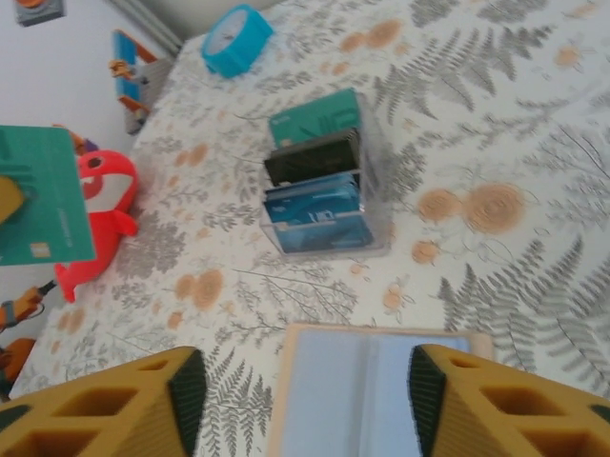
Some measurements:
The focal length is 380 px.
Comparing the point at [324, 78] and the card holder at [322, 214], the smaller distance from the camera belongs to the card holder at [322, 214].
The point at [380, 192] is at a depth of 12 inches.
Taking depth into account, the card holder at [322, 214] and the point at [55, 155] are 7 inches apart.
